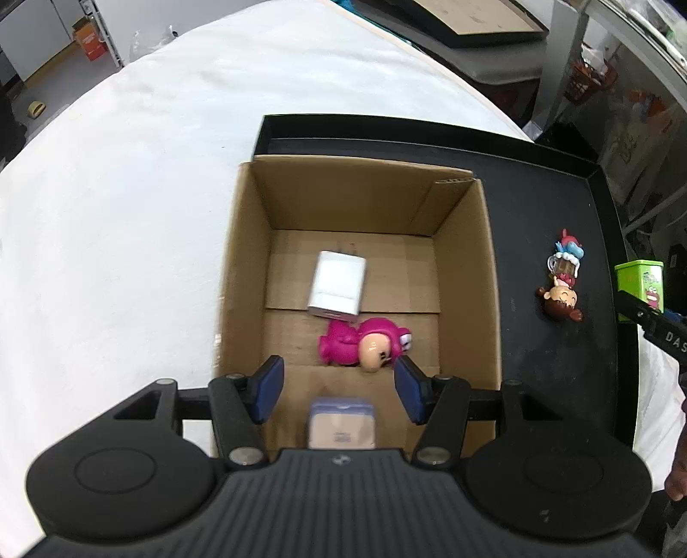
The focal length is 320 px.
(1) What's the range from the camera to the spot at (343,148)?
Solution: 306 mm
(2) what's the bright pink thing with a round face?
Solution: a toy figure
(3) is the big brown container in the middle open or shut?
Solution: it's open at the top, so you can see inside.
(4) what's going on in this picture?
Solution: a black gripper with blue fingertips is over an open cardboard box holding a pink toy figure and a couple of small items, with another little figure on a black tray to the right.
